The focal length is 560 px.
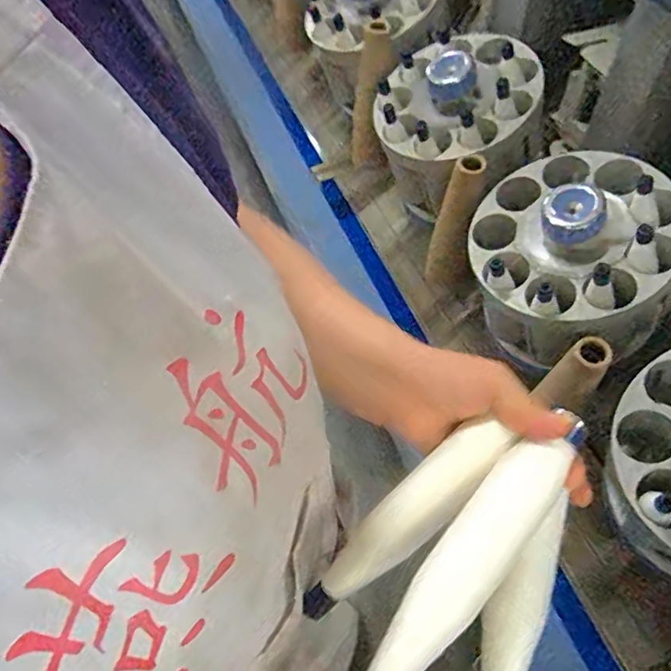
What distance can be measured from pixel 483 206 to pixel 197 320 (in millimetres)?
645

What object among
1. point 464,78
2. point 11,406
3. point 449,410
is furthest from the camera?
point 464,78

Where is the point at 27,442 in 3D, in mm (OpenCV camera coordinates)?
(-85, 30, 154)

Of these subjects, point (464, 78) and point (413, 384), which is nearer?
point (413, 384)

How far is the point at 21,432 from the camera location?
15.3cm

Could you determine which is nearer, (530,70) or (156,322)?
(156,322)

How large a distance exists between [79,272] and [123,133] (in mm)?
64

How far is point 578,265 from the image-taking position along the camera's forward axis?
0.687 meters

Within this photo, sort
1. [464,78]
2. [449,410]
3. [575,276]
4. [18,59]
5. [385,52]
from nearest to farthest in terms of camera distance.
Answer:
[18,59], [449,410], [575,276], [464,78], [385,52]

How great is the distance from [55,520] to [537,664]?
3.219ft

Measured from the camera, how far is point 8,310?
6.07 inches

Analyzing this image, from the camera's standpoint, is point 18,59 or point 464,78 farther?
point 464,78

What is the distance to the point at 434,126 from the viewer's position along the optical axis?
871 millimetres

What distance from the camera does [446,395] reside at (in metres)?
0.334

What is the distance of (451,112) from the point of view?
875 mm

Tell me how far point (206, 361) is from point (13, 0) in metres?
0.128

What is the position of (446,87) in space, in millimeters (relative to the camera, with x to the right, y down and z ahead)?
(168, -370, 868)

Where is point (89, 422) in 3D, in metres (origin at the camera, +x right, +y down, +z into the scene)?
(-0.075, 0.027, 0.171)

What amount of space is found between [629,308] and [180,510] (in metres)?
0.616

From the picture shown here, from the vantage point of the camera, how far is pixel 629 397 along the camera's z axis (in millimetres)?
592

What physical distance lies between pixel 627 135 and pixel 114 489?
997 millimetres

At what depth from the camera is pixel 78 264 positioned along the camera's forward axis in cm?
17.1

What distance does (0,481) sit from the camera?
148 millimetres
